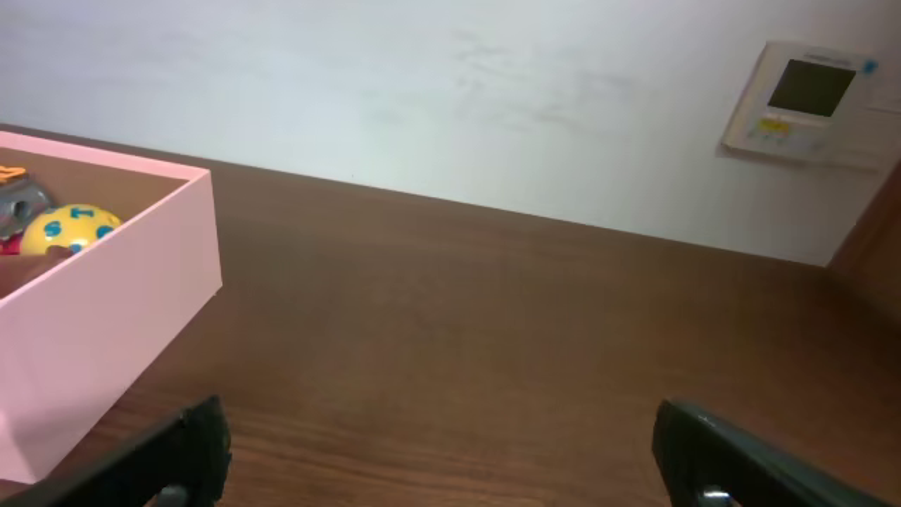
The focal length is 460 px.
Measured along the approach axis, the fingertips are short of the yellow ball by 21.4cm.
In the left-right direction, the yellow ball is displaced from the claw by 25.7cm to the left.
